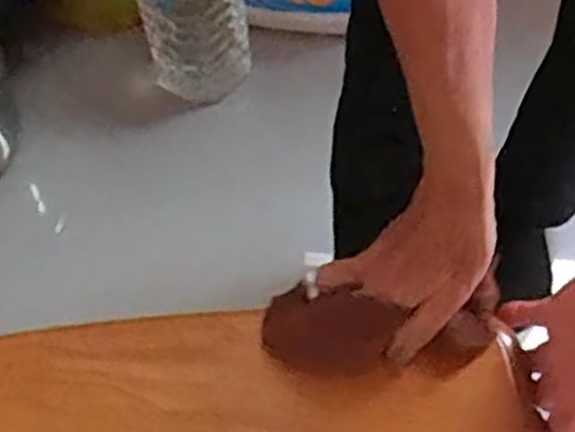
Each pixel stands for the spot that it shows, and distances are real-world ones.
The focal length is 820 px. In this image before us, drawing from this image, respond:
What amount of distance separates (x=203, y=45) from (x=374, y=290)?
2.121 feet

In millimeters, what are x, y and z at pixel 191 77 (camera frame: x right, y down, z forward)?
(-128, -184, 1107)

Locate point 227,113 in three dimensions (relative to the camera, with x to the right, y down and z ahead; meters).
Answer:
(-0.096, -0.165, 1.335)

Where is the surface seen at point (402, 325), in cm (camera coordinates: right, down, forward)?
(6.7, 6.3, 47.2)

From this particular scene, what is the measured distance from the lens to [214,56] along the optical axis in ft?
3.499

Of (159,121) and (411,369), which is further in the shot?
(159,121)

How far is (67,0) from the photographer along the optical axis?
3.635 feet

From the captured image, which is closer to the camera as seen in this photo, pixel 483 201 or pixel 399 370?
pixel 483 201

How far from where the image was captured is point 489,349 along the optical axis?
49.2 cm

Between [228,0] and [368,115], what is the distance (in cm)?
40.4

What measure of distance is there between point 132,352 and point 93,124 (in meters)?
0.731

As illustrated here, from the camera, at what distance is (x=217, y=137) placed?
4.385 ft

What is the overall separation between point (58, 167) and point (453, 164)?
2.827ft

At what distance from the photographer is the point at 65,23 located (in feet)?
3.654

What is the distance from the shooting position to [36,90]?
1108 millimetres

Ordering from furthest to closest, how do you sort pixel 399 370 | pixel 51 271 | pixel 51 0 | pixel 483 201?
1. pixel 51 271
2. pixel 51 0
3. pixel 399 370
4. pixel 483 201

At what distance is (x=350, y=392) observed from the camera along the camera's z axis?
49.0cm

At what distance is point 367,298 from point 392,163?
0.276 meters

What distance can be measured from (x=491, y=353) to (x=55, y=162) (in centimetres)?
84.5

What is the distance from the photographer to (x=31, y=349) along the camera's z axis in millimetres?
506

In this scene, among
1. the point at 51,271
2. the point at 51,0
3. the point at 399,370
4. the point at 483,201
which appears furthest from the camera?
the point at 51,271

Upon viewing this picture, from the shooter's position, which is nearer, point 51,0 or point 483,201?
point 483,201

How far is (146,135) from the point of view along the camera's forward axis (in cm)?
127.4
